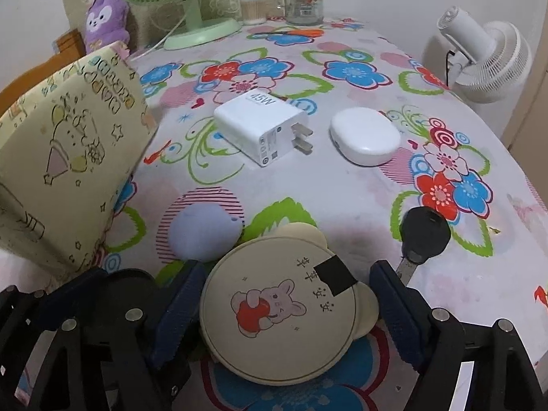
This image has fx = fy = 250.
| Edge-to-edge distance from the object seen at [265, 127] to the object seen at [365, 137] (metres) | 0.014 |
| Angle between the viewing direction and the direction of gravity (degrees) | 36 |
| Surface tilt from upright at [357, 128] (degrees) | 86 |
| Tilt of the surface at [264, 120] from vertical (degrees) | 89 |
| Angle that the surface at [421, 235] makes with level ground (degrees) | 8 |
